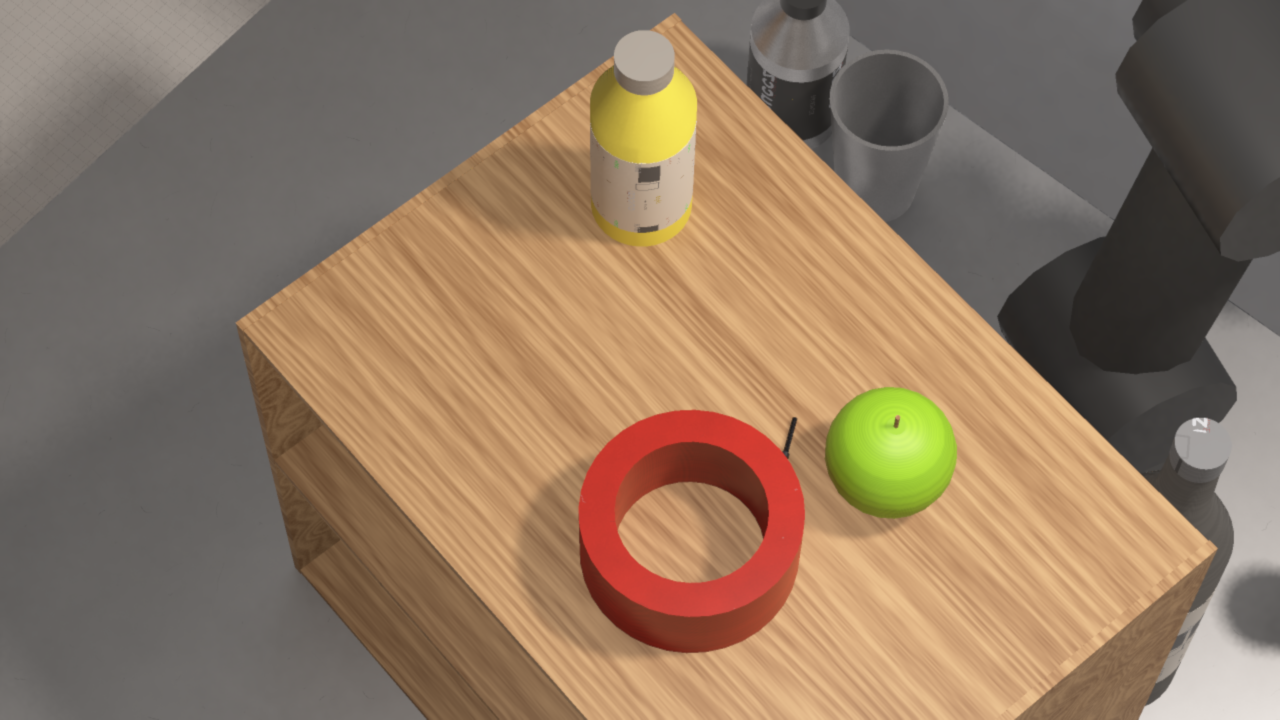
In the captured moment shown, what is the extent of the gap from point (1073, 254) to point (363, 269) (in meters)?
0.43

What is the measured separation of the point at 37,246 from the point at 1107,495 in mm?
783

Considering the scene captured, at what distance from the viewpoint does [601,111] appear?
1478 millimetres

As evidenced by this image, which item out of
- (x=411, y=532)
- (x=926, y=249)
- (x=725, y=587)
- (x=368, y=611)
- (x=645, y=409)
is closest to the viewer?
(x=725, y=587)

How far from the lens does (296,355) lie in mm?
1535

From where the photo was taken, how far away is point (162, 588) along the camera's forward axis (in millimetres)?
1826

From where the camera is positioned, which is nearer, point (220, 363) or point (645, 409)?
point (645, 409)

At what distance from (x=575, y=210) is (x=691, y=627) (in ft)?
0.86

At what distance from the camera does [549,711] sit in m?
1.62

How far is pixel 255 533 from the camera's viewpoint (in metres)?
1.84

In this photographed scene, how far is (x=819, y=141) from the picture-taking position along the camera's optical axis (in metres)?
1.97

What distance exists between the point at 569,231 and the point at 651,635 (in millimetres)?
242

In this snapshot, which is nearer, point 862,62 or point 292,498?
point 292,498

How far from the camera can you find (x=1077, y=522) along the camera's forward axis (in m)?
1.50

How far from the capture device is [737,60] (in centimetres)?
200.8

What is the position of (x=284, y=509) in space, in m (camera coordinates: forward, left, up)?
(1.746, 0.211, -0.089)

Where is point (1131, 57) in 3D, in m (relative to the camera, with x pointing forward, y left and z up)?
(1.529, -0.256, 0.158)
